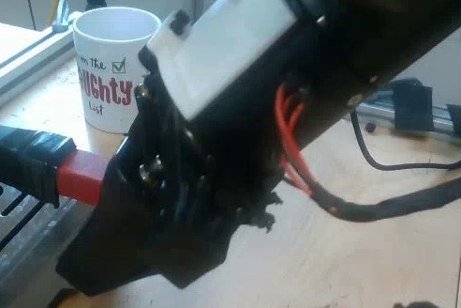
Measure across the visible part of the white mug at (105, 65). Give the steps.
Actual size ≈ 11.8 cm
Endpoints: (89, 125), (121, 7)
Apparent size = √((121 − 89)² + (125 − 7)²) = 122 px
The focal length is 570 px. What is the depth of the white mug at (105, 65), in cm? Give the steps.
Depth = focal length × actual size ÷ apparent size = 570 × 11.8 ÷ 122 = 55.1 cm
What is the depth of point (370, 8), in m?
0.180
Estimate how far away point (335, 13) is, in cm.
18.4
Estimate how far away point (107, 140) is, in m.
0.544
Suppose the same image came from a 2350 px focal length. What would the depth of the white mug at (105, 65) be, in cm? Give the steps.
Depth = focal length × actual size ÷ apparent size = 2350 × 11.8 ÷ 122 = 227.3 cm
